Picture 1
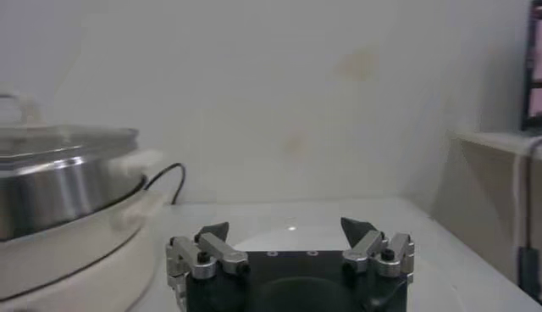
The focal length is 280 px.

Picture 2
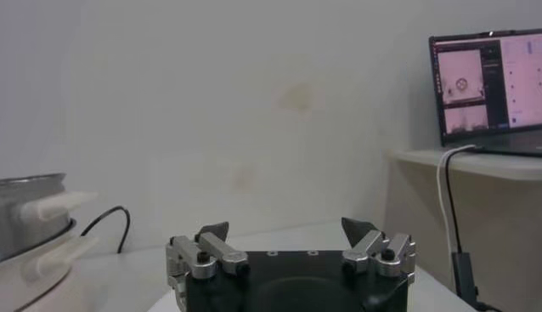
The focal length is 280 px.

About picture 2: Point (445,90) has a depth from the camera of 682 millimetres.
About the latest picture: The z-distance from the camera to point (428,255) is 790 millimetres.
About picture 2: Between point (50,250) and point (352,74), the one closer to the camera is point (50,250).
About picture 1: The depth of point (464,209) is 744 millimetres.
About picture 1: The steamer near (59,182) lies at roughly 273 millimetres from the camera.
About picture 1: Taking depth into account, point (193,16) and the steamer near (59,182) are 484 millimetres apart.
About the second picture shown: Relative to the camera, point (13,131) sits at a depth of 634 millimetres.
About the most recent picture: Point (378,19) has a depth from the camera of 725 millimetres.
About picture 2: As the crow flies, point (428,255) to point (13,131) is 1104 millimetres.
